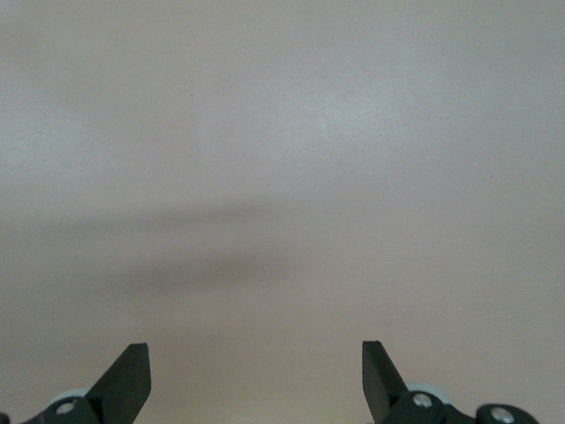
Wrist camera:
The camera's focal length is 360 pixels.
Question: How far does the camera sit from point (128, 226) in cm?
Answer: 61.2 centimeters

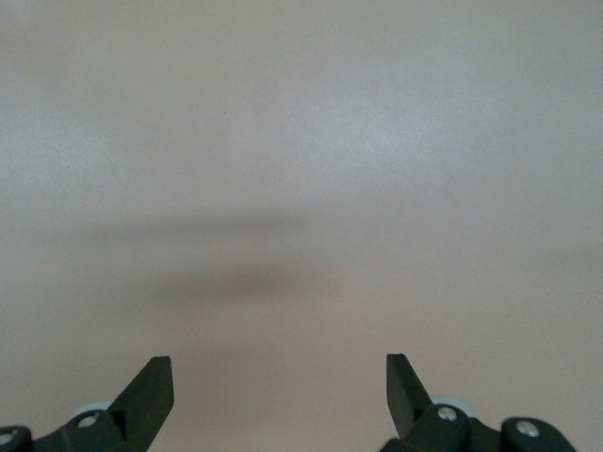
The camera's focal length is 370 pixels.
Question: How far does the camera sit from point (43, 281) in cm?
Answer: 57.1 centimeters

